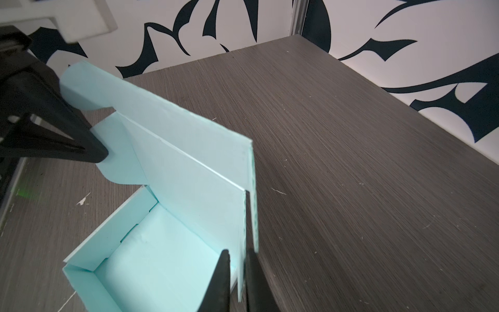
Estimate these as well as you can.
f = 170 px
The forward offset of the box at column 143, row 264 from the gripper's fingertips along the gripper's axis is 2.8 inches.
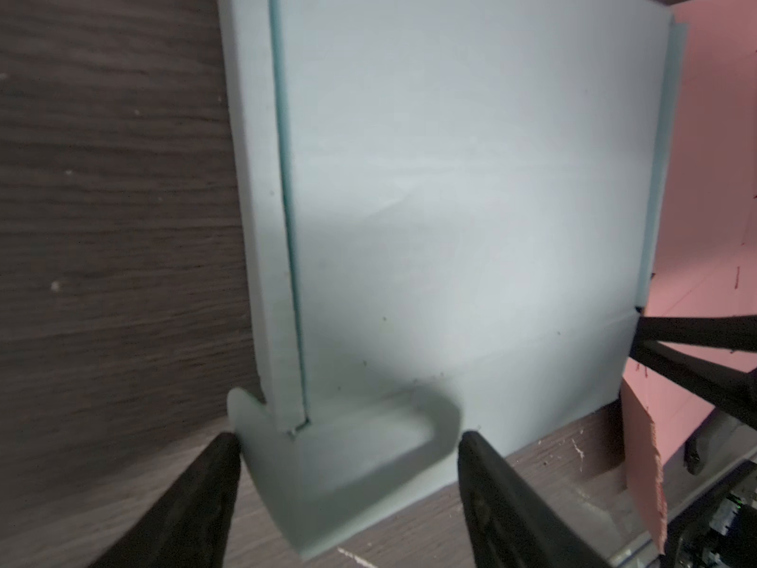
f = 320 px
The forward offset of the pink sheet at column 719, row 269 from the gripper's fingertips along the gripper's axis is 6.5 inches.
